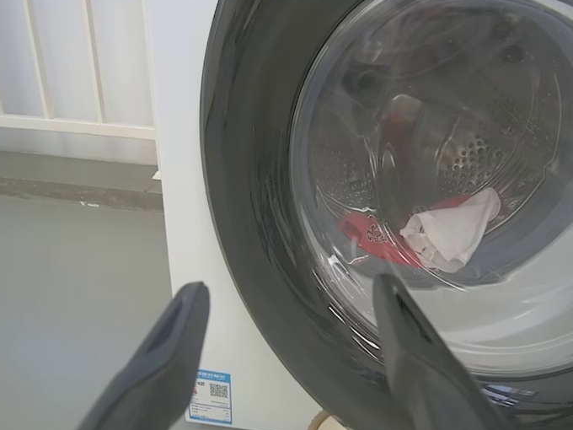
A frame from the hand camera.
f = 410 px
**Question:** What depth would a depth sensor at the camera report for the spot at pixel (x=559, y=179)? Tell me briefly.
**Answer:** About 40.5 cm.

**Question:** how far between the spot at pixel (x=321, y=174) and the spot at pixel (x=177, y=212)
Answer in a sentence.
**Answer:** It's about 15.8 cm.

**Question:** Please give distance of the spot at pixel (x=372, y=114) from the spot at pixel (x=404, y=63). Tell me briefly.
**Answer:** Roughly 5.9 cm.

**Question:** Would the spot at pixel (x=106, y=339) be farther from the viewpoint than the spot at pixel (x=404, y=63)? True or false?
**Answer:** True

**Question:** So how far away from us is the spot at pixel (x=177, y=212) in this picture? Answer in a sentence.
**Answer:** I'd say 44.4 cm.

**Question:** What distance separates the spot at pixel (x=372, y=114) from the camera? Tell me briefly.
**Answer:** Estimated at 43.1 cm.

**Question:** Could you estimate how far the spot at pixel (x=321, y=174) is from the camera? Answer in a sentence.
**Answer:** Its depth is about 44.2 cm.

